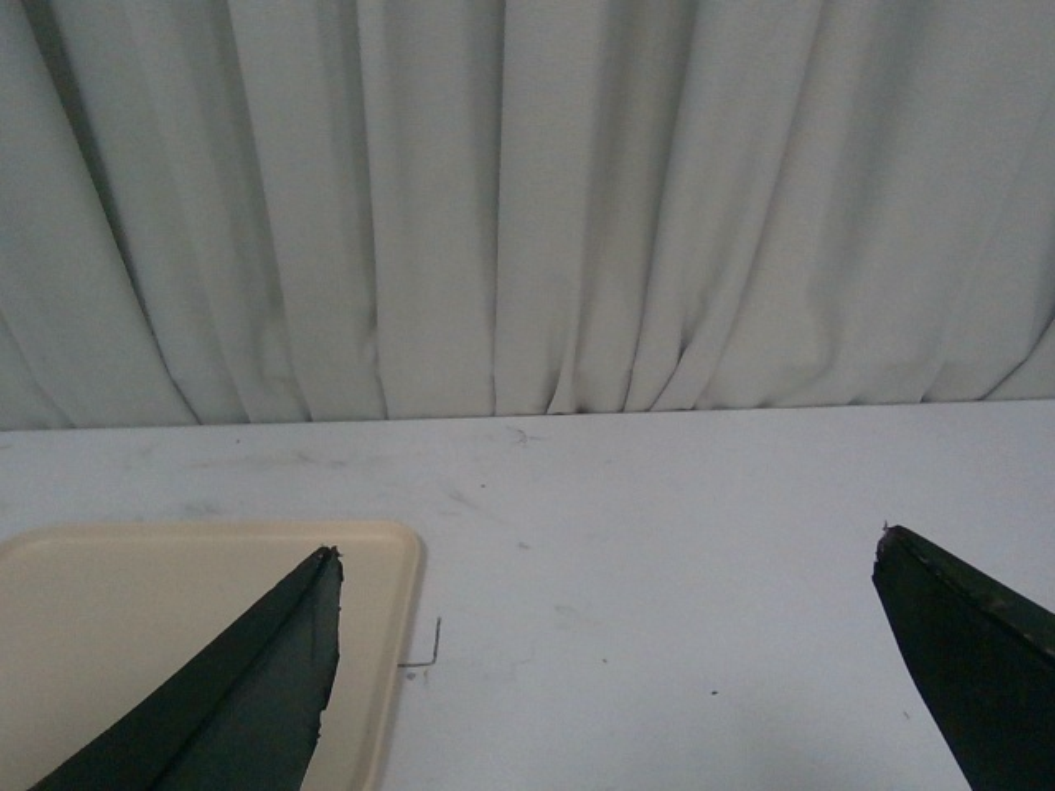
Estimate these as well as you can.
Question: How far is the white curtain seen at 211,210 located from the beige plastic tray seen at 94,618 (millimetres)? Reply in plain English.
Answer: approx 294 mm

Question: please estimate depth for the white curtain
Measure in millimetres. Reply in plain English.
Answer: 475 mm or so.

